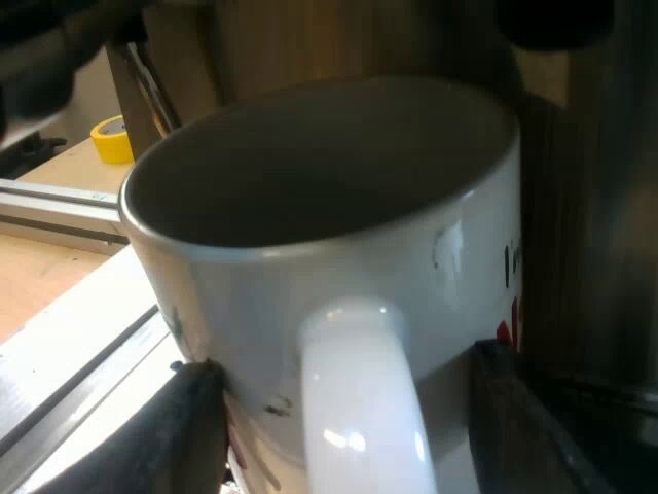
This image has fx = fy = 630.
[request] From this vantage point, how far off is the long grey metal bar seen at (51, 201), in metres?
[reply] 0.465 metres.
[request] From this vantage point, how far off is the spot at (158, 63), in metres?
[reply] 0.190 metres.
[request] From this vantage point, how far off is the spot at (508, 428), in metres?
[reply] 0.102 metres.
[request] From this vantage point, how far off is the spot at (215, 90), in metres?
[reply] 0.185 metres.
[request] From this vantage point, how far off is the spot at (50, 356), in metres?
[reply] 0.256 metres.
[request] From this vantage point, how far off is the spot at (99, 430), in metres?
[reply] 0.209 metres.
